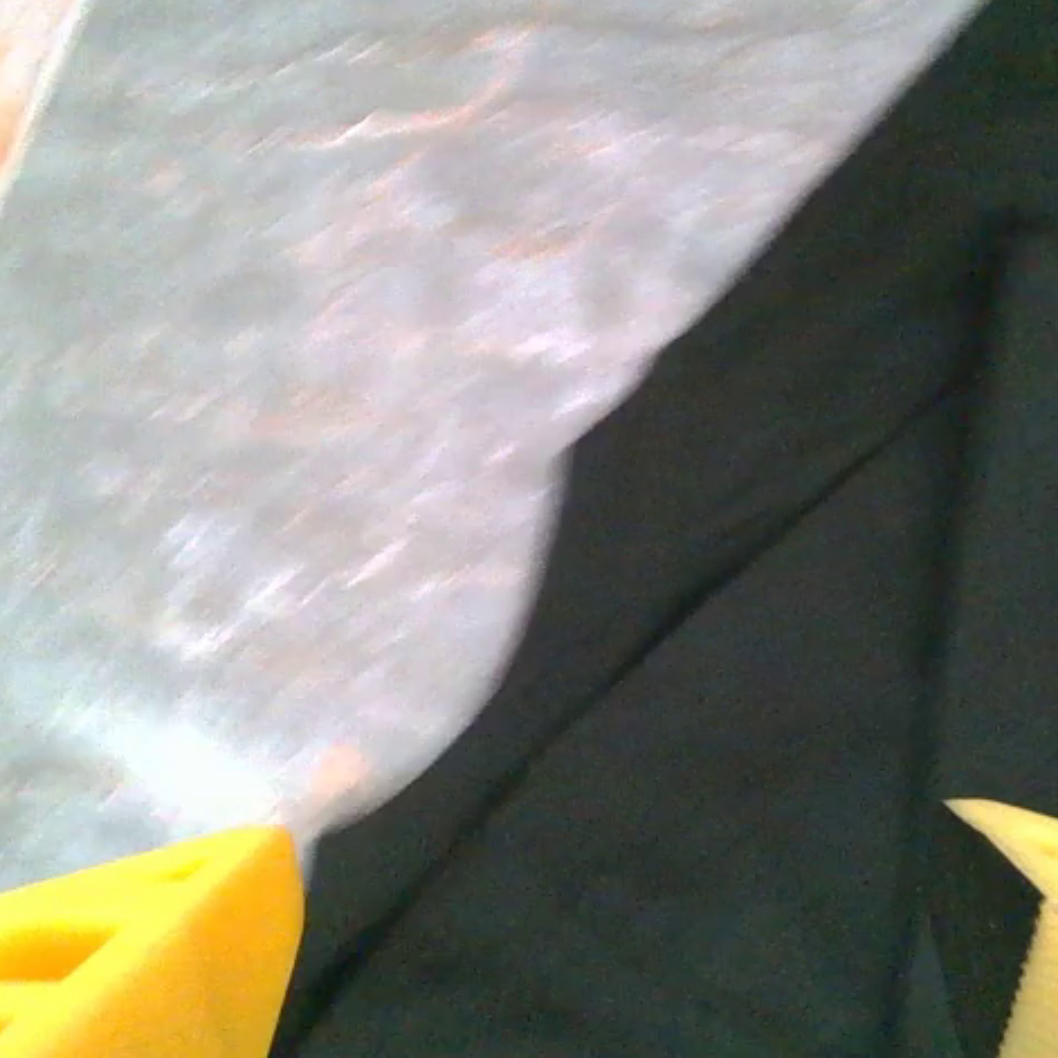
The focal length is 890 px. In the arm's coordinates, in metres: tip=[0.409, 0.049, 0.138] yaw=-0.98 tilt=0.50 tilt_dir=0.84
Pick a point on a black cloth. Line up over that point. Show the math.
Black cloth: at (955, 513)
Going straight down, the gripper lands at: (683, 675)
Offset right in the image ≈ 0.064 m
Offset up in the image ≈ 0.039 m
Image right, in the arm's axes = (cos(yaw), sin(yaw)) = (cos(-0.98), sin(-0.98)) = (0.557, -0.830)
Image up, in the arm's axes = (-sin(yaw), cos(yaw)) = (0.830, 0.557)
Move = offset right × image right + offset up × image up = 0.064 × (0.557, -0.830) + 0.039 × (0.830, 0.557) = (0.068, -0.031) m
Goal = tip + move = (0.409, 0.049) + (0.068, -0.031) = (0.477, 0.018) m
Distance to move = √(0.068² + (-0.031)²) = 0.075 m
Lined up before the move (within 0.02 m)? 0.075 ≥ 0.02, so no
